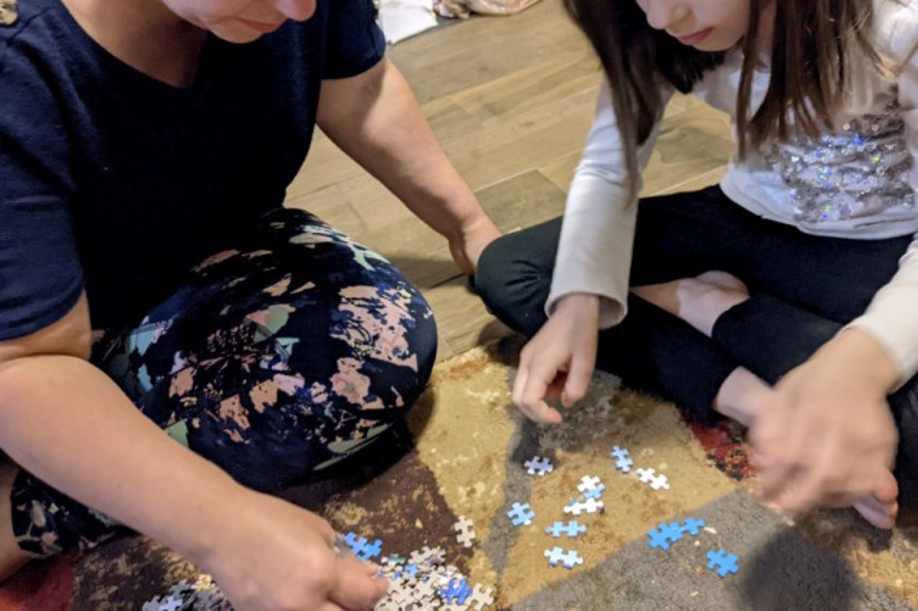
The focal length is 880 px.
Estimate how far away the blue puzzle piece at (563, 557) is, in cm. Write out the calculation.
Endpoints: (544, 554), (583, 561)
True size ~ 4.1 cm
Size in the image = sqrt((583 - 544)**2 + (561 - 554)**2) = 40 px
Depth = focal length * true size / size in the image = 880 * 4.1 / 40 = 90.2 cm
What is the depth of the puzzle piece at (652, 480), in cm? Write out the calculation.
Endpoints: (636, 469), (669, 488)
True size ~ 4.2 cm
Size in the image = sqrt((669 - 636)**2 + (488 - 469)**2) = 38 px
Depth = focal length * true size / size in the image = 880 * 4.2 / 38 = 97.3 cm
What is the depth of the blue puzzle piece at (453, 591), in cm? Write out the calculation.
Endpoints: (438, 591), (472, 591)
True size ~ 3.5 cm
Size in the image = 472 - 438 = 34 px
Depth = focal length * true size / size in the image = 880 * 3.5 / 34 = 90.6 cm
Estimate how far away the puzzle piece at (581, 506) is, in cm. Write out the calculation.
Endpoints: (563, 510), (604, 505)
True size ~ 4.5 cm
Size in the image = sqrt((604 - 563)**2 + (510 - 505)**2) = 41 px
Depth = focal length * true size / size in the image = 880 * 4.5 / 41 = 96.6 cm
